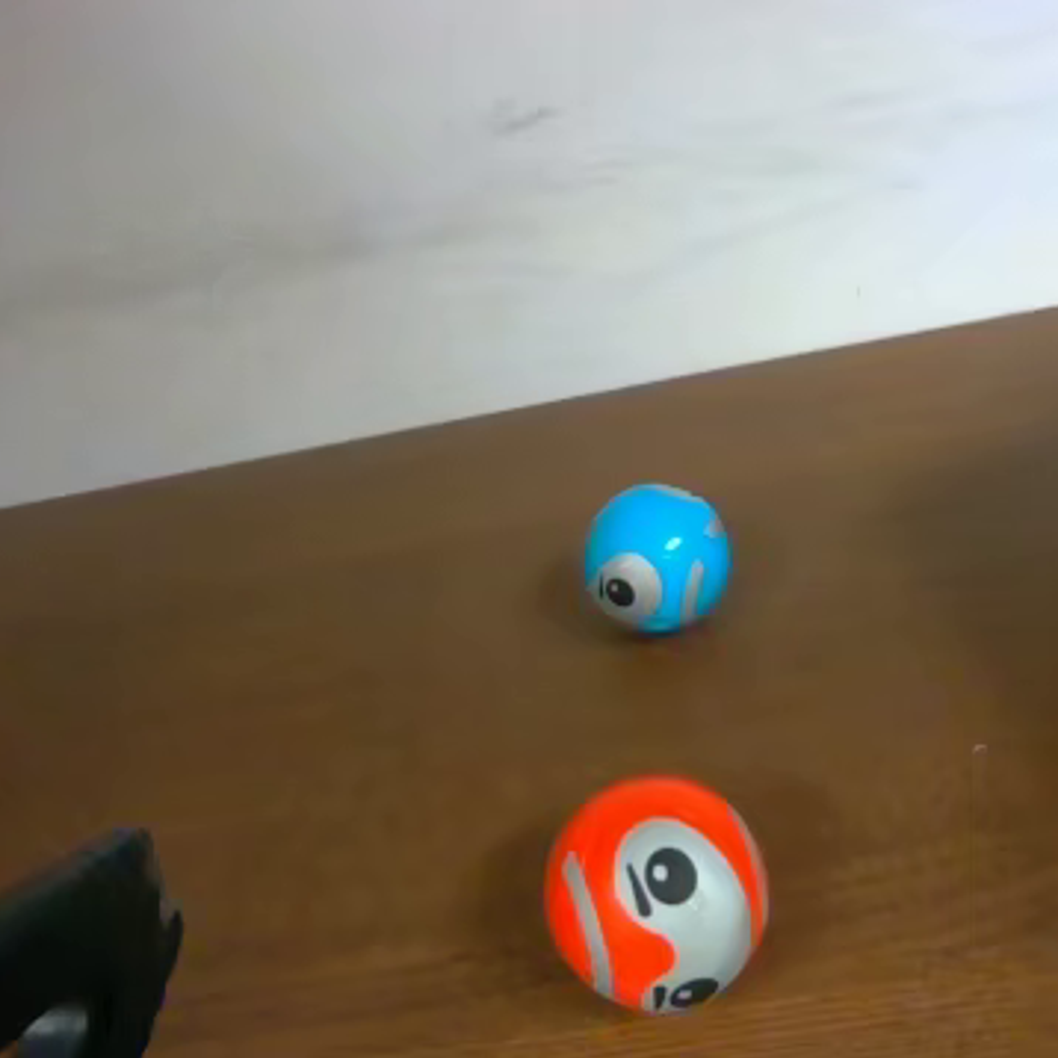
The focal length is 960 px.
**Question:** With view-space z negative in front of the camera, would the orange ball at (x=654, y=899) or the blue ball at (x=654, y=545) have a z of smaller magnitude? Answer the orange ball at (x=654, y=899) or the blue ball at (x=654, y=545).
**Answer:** The orange ball.

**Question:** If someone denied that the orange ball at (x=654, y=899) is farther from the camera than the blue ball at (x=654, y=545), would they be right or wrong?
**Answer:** Right.

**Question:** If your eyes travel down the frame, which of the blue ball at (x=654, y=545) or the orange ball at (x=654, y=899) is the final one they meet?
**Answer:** The orange ball.

